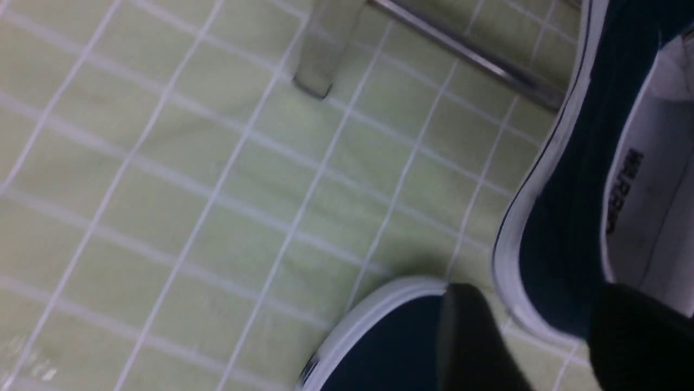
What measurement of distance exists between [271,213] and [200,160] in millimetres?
49

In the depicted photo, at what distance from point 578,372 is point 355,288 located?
154mm

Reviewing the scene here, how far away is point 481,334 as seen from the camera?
0.094 m

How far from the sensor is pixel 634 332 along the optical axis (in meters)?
0.099

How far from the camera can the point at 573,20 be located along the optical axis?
0.340 metres

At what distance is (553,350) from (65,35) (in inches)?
13.37

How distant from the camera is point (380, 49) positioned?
30.7 cm

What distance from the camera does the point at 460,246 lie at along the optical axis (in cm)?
30.4

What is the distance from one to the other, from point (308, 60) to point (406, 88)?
70mm

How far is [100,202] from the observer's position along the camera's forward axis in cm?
26.2

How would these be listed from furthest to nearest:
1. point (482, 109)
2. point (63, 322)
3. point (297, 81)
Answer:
point (482, 109) → point (297, 81) → point (63, 322)

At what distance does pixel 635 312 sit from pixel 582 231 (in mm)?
88

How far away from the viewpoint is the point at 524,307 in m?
0.210

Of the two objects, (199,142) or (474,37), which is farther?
(474,37)

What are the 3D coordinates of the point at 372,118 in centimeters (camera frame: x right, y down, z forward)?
(1.4, -5.1, 30.1)

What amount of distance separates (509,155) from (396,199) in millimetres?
83

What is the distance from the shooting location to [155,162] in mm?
270

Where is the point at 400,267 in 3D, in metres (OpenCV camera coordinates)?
(0.031, 0.040, 0.294)

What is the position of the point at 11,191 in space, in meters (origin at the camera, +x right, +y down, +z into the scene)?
(-0.174, -0.005, 0.253)

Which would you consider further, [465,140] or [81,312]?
[465,140]

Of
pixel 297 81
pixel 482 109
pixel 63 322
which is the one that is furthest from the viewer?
pixel 482 109

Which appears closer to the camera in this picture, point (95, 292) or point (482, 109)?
point (95, 292)

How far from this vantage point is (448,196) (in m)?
0.306
